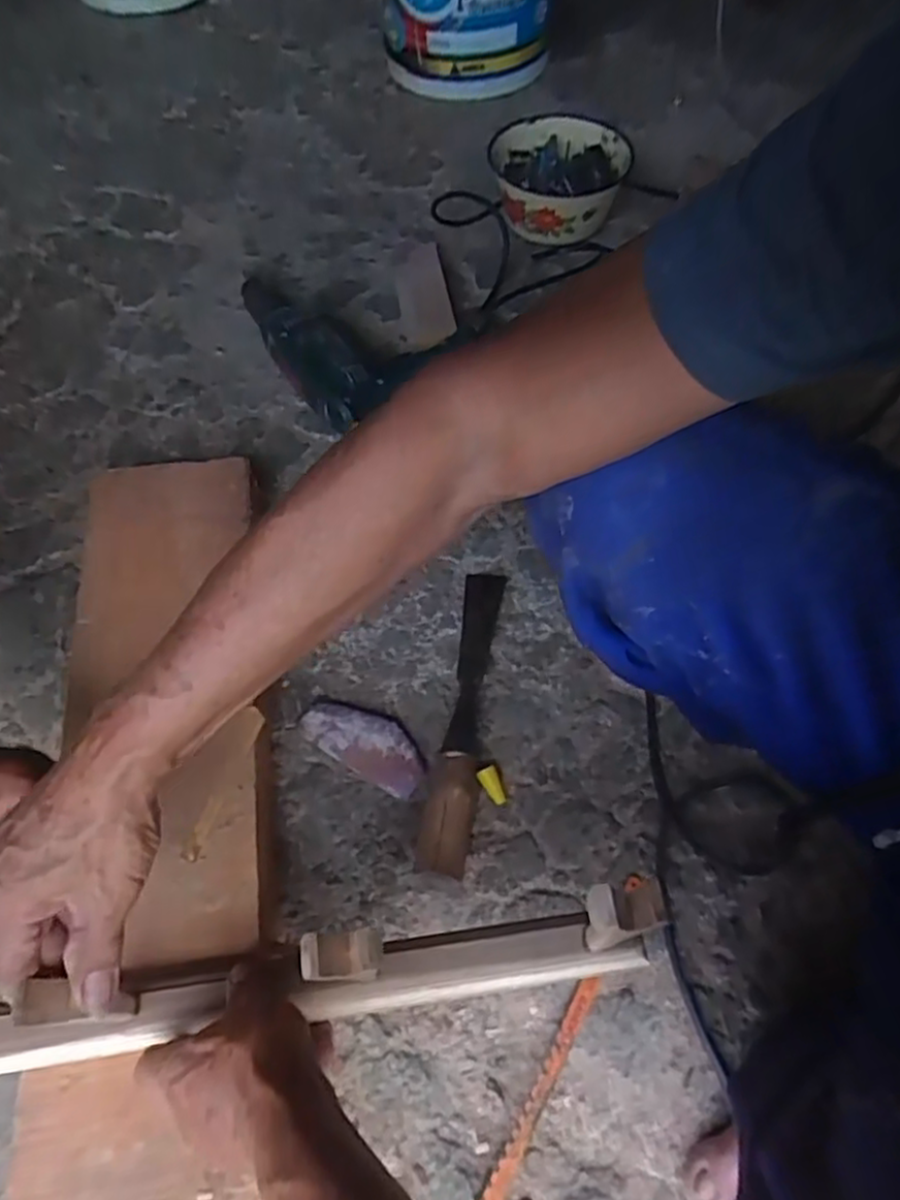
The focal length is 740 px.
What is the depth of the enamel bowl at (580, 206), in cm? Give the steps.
Edge pixels: (488, 161), (632, 161)
Actual span ≈ 19.9 cm
Span in pixels = 632 - 488 = 144 px
Depth = focal length * actual span / span in pixels = 740 * 19.9 / 144 = 102.3 cm
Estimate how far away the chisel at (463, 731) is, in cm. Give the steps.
Edge pixels: (504, 575), (448, 876)
Actual span ≈ 26.5 cm
Span in pixels = sqrt((504 - 448)^2 + (876 - 575)^2) = 306 px
Depth = focal length * actual span / span in pixels = 740 * 26.5 / 306 = 64.1 cm
